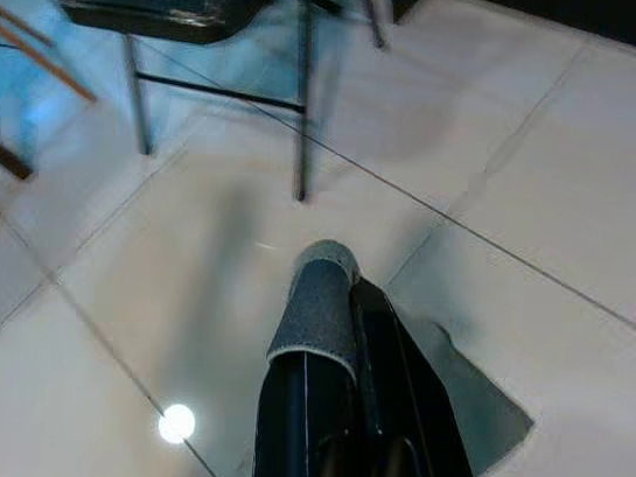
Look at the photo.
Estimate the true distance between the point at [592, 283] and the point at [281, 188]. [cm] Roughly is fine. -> 55 cm
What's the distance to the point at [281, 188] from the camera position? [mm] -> 913 mm
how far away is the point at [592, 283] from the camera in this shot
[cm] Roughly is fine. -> 74 cm
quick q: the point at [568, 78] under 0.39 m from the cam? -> no
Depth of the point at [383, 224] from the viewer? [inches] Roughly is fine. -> 33 in
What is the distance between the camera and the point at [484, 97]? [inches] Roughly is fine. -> 36 in
